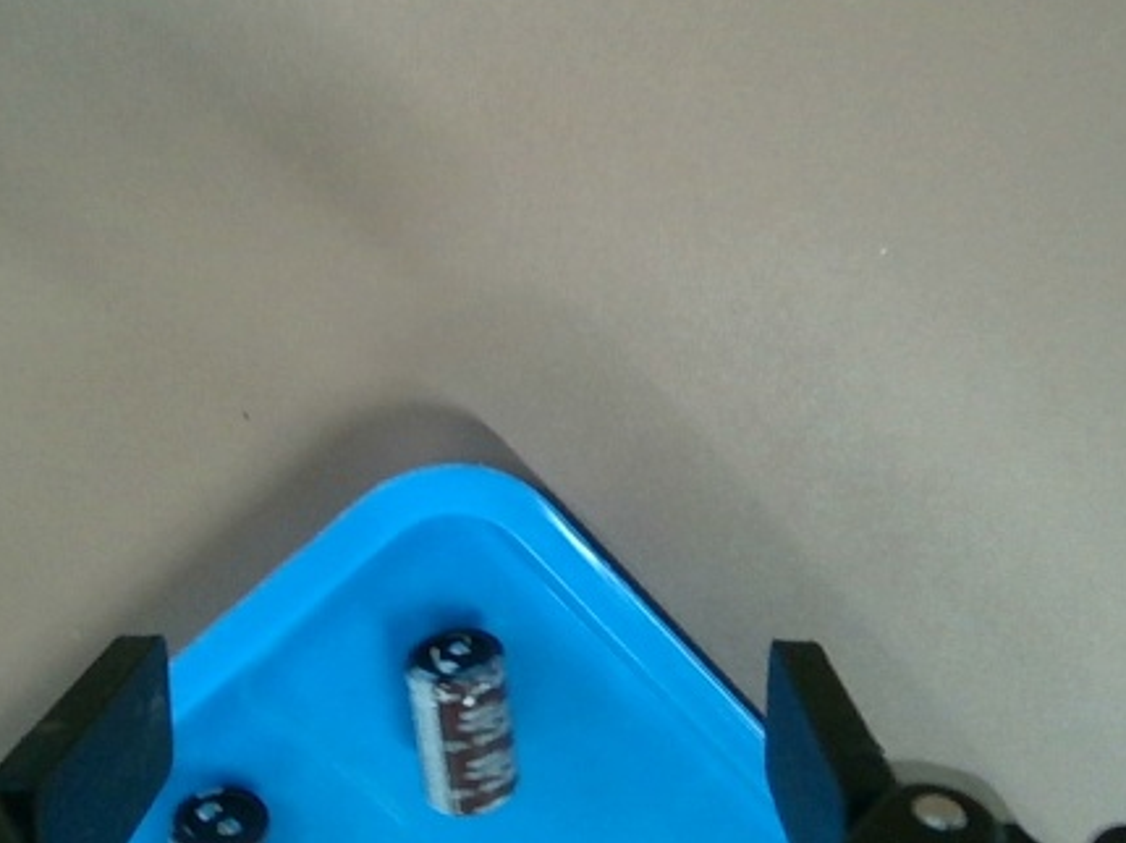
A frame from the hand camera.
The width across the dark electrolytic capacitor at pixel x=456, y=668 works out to three centimetres.
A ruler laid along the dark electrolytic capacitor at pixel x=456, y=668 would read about five centimetres.
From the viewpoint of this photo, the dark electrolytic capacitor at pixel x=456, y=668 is thirty centimetres away.
